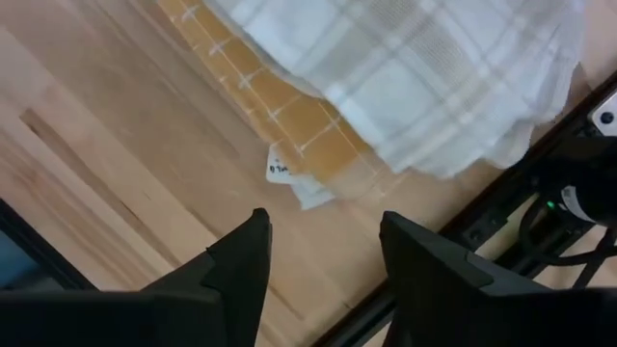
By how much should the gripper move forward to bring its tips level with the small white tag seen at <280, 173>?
14.6 centimetres.

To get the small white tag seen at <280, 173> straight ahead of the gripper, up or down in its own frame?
Down.

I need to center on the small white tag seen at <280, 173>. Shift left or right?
Left.

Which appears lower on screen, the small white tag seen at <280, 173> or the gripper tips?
The gripper tips.

